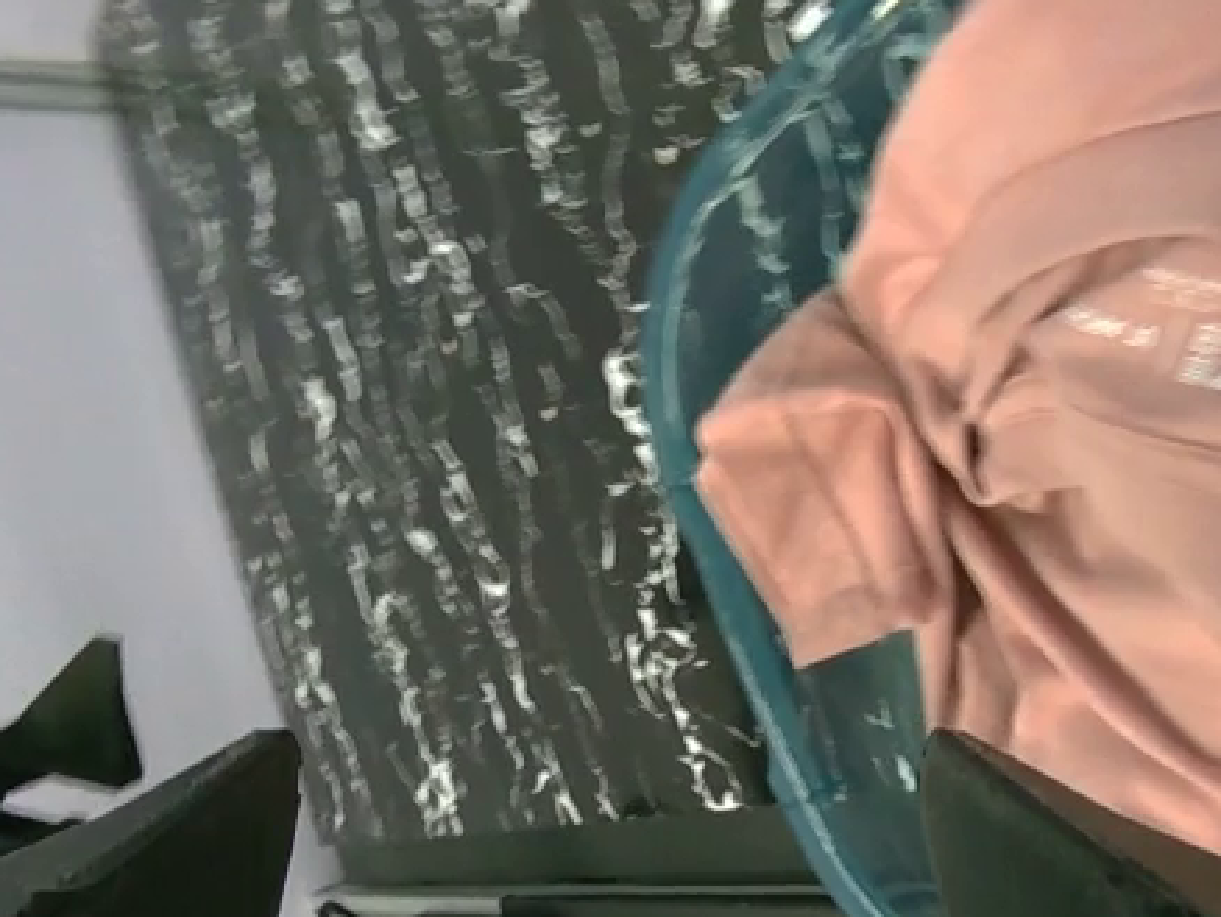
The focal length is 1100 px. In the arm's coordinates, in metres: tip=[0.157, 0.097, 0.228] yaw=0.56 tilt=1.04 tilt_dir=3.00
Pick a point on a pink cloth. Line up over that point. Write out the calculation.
Pink cloth: pixel (1130, 419)
Going straight down, the gripper lands at: (1161, 579)
Offset right in the picture ≈ 0.006 m (measured parallel to the ground, though from here the point appears left of the landing spot)
Offset up in the picture ≈ 0.038 m
Picture right, in the arm's axes = (cos(yaw), sin(yaw)) = (cos(0.56), sin(0.56)) = (0.847, 0.531)
Picture up, in the arm's axes = (-sin(yaw), cos(yaw)) = (-0.531, 0.847)
Move = offset right · picture right + offset up · picture up = 0.006 · (0.847, 0.531) + 0.038 · (-0.531, 0.847) = (-0.015, 0.035) m
Target = tip + move = (0.157, 0.097) + (-0.015, 0.035) = (0.142, 0.132) m
Length of the move = √((-0.015)² + 0.035²) = 0.038 m
Lined up to begin with (within 0.02 m)? 0.038 ≥ 0.02, so no
